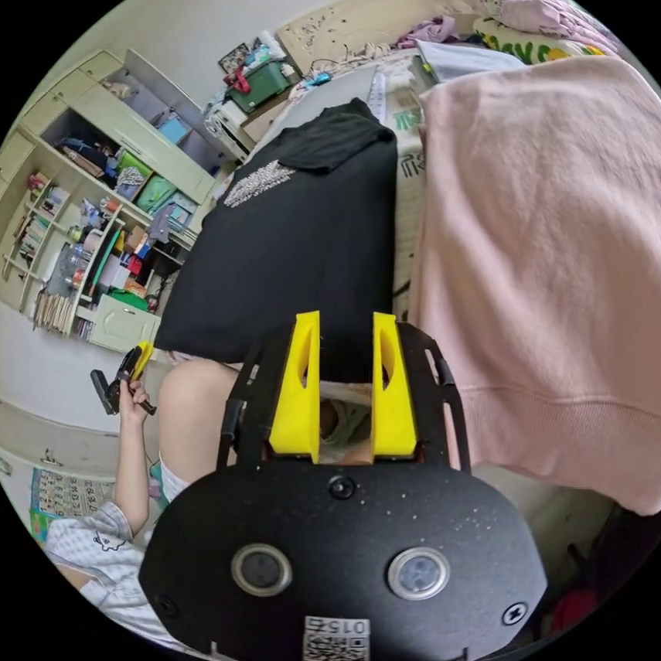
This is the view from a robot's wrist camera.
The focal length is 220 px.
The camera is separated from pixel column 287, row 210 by 13.8 in.
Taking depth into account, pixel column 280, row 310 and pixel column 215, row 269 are 9.8 in apart.
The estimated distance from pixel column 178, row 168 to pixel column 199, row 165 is 10.7 in.
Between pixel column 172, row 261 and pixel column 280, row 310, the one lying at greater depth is pixel column 172, row 261.
